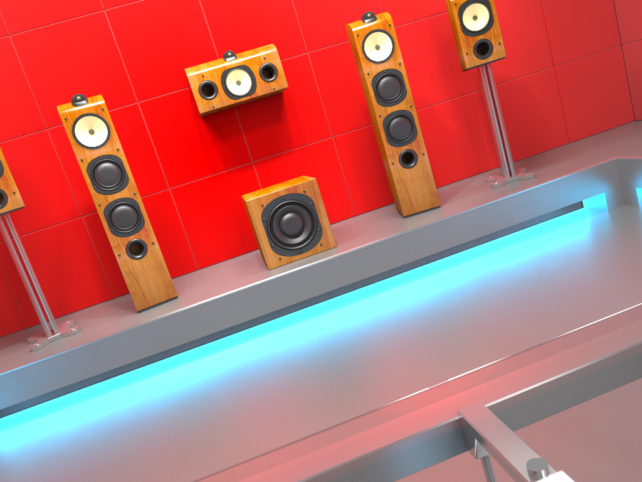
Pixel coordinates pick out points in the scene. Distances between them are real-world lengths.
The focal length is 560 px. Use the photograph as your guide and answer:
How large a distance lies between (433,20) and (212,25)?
130cm

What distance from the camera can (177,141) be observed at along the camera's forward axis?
314cm

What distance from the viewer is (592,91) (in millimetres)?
3603

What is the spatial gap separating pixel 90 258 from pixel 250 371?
1417 millimetres

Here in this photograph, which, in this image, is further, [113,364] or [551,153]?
[551,153]

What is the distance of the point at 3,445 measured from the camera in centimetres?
228

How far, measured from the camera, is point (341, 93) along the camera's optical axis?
3.28 metres

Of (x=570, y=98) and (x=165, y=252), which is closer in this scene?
(x=165, y=252)

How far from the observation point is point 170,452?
1.81 m

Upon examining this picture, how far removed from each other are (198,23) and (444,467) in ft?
10.4

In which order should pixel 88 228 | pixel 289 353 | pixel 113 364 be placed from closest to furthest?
pixel 289 353
pixel 113 364
pixel 88 228

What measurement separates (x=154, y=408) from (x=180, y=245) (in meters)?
1.24

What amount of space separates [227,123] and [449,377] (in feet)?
6.69

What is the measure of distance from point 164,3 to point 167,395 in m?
2.07

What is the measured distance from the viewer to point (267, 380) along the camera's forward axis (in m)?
2.12

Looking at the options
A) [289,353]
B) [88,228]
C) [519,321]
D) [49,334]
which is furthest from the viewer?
[88,228]

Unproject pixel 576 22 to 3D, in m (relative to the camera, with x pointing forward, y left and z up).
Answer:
(3.51, -1.61, 1.38)

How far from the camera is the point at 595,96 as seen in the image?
3610 mm

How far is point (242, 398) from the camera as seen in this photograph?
2032 millimetres

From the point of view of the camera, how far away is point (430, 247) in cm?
269

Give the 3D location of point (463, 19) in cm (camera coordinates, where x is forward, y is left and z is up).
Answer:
(282, -72, 112)

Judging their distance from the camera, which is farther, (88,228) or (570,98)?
(570,98)

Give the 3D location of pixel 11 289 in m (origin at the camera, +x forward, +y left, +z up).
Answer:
(3.09, 1.72, -0.27)
